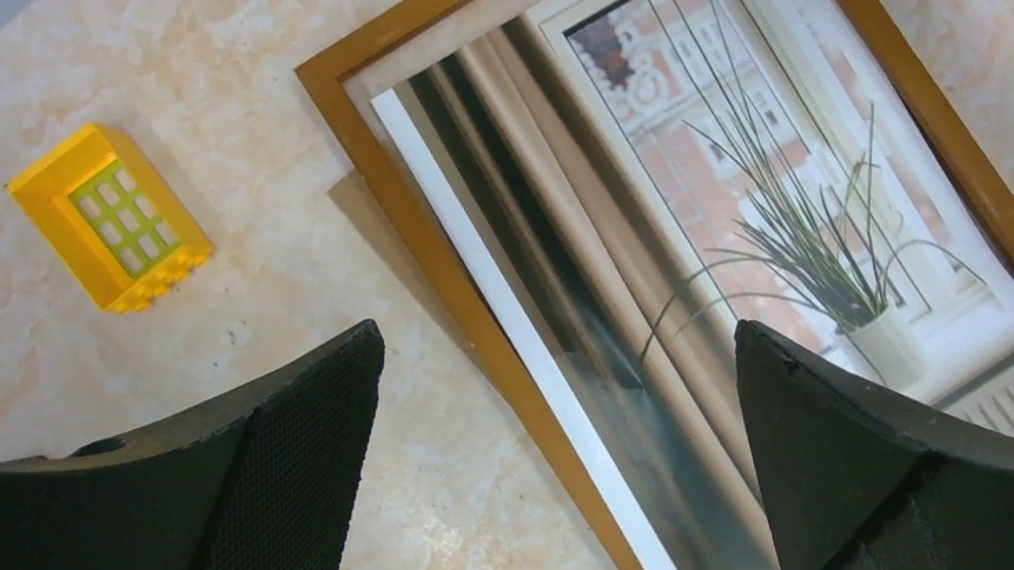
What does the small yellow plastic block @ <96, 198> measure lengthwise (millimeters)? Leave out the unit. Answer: 103
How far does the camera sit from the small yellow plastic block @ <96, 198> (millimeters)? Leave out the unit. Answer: 385
